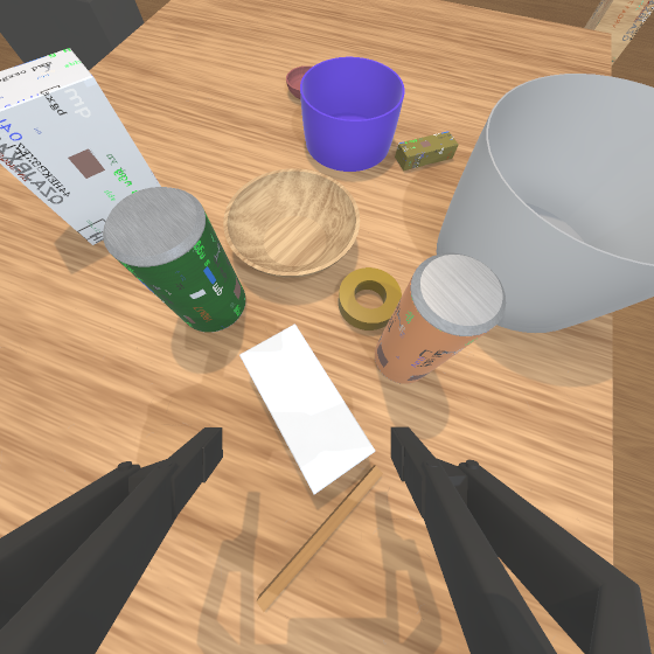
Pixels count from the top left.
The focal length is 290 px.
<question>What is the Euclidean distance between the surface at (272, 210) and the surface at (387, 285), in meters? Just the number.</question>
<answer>0.161</answer>
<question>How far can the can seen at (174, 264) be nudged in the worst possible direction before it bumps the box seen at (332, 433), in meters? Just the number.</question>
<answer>0.047</answer>
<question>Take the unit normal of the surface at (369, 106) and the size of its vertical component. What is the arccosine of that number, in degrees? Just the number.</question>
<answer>85</answer>
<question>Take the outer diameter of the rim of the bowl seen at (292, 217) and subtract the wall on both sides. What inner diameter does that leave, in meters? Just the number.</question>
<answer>0.131</answer>
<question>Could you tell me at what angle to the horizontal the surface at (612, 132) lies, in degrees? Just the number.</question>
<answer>88</answer>
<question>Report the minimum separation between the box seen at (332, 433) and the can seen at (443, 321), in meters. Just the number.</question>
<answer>0.049</answer>
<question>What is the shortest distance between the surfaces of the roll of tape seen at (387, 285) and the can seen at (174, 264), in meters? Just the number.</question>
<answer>0.095</answer>
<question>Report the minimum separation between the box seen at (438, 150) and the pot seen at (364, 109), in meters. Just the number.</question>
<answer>0.009</answer>
